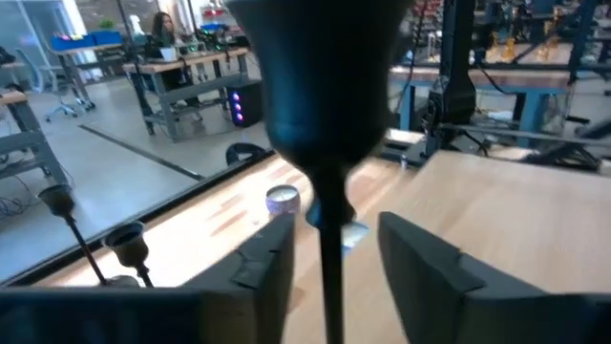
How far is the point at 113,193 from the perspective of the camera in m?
2.622

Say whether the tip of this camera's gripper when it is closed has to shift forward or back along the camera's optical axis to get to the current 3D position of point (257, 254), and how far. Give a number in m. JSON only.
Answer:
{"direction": "back", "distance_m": 0.038}

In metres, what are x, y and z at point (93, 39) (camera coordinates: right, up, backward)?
(-3.281, 2.067, -4.674)

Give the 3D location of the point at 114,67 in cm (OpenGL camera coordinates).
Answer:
(-354.4, 196.7, -560.5)

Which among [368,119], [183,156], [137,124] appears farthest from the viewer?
[137,124]

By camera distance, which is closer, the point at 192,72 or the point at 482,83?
the point at 482,83

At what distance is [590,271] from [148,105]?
433.3cm

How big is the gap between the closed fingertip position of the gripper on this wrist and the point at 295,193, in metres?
0.467

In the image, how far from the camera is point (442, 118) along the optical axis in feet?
1.982

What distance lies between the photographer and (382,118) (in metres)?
0.063

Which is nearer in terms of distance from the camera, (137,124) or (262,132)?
(262,132)

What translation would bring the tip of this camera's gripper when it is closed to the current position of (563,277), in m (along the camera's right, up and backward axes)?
(0.163, -0.050, -0.097)

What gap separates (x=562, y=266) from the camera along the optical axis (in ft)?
0.705

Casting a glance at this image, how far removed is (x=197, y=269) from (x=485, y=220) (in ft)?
1.267

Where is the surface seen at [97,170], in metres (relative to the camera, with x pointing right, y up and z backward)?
(-2.107, 0.042, -3.077)

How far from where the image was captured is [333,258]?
0.251 feet

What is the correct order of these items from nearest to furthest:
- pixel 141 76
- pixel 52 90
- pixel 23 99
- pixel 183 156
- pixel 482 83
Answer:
pixel 482 83 → pixel 23 99 → pixel 183 156 → pixel 141 76 → pixel 52 90

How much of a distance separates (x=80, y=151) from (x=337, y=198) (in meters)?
4.437

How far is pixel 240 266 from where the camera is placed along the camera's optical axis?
6.6 cm

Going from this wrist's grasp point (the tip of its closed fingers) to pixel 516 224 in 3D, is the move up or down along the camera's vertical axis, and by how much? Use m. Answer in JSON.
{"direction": "down", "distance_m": 0.023}

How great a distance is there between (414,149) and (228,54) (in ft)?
11.793

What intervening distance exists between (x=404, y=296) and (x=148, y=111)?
14.348 ft

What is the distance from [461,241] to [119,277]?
45.5cm

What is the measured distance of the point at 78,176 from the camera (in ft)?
9.817

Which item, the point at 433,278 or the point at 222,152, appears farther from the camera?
the point at 222,152

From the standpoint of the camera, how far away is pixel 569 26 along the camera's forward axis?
1.677 metres

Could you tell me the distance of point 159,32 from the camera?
134.90 inches
